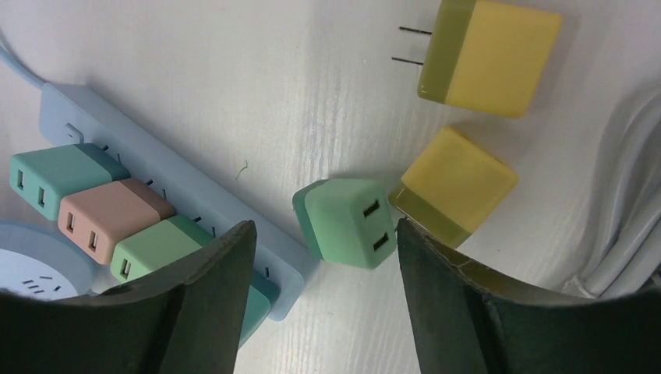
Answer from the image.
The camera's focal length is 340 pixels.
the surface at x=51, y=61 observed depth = 10.3 inches
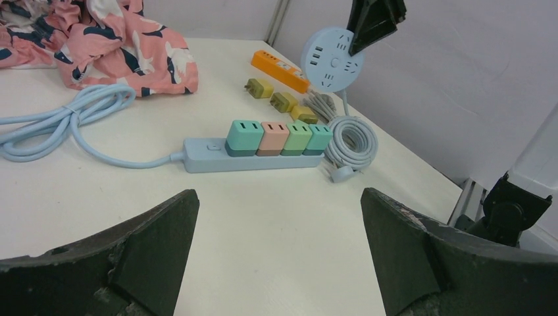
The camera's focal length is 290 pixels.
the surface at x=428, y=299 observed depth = 3.2 inches
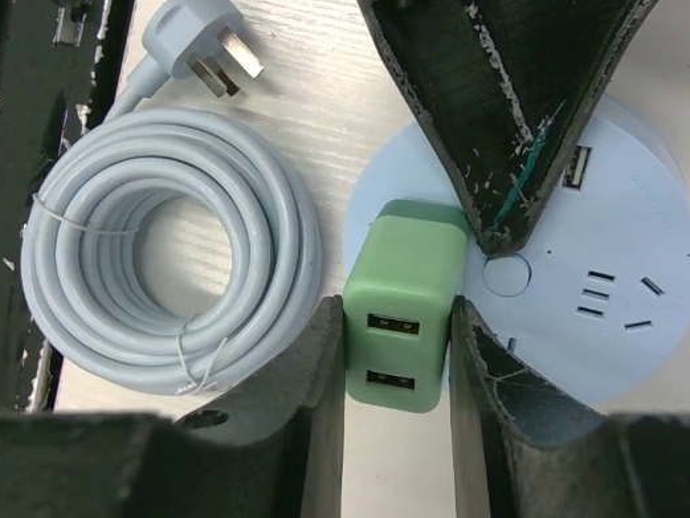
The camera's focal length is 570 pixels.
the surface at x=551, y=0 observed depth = 4.7 inches
